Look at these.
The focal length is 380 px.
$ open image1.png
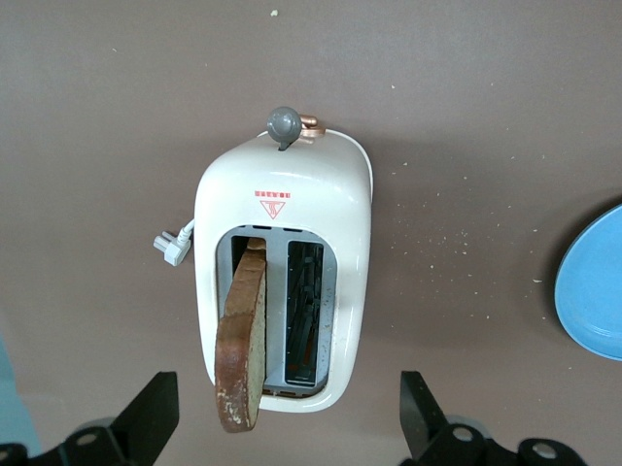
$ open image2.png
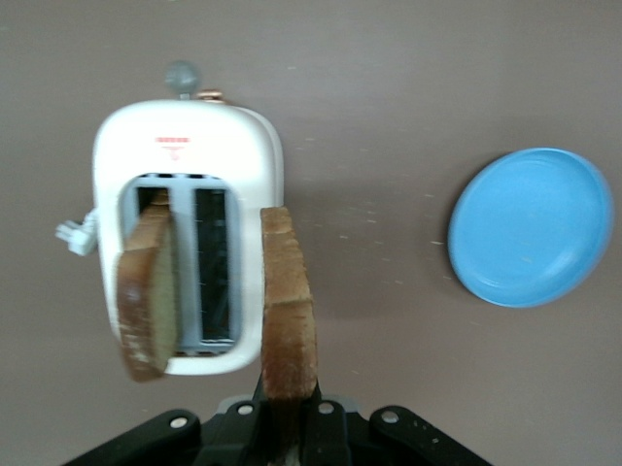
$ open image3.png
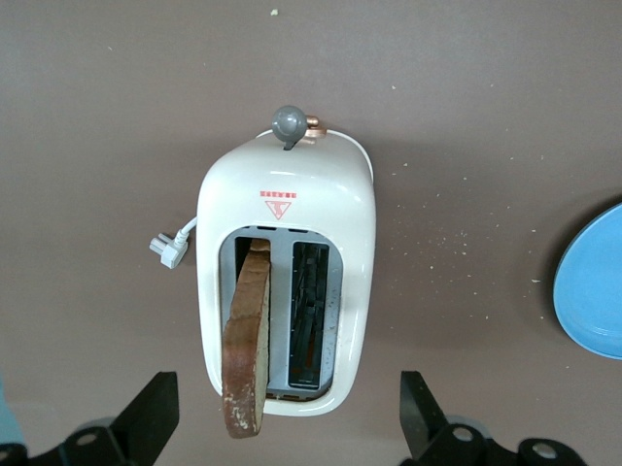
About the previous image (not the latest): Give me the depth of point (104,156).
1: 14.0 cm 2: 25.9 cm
2
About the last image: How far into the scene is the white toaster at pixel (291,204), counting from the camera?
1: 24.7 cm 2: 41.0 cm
1
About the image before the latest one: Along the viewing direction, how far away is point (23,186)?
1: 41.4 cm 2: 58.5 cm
1
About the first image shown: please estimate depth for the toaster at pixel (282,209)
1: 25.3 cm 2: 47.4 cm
1
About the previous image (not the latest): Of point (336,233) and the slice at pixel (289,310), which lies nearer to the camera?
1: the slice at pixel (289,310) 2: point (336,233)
1
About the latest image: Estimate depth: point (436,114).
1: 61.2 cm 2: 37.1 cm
2
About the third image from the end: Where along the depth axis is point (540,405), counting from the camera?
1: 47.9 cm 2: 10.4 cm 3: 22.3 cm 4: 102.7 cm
1
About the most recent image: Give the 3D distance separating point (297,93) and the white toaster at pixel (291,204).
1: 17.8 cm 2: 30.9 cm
1
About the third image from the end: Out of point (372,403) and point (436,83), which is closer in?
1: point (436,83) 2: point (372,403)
1
